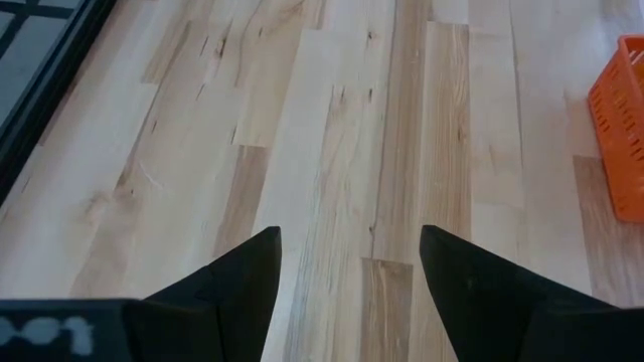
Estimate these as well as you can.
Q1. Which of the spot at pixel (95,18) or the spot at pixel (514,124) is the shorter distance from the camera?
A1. The spot at pixel (514,124).

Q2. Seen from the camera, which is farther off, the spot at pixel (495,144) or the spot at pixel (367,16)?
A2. The spot at pixel (367,16).

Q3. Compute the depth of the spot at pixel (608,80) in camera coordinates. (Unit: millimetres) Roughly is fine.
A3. About 272mm.

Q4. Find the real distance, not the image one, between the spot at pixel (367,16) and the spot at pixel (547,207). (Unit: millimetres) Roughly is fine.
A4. About 259mm.

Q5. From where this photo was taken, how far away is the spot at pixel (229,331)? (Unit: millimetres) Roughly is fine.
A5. About 65mm.

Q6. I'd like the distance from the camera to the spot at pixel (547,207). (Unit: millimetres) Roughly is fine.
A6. About 265mm.

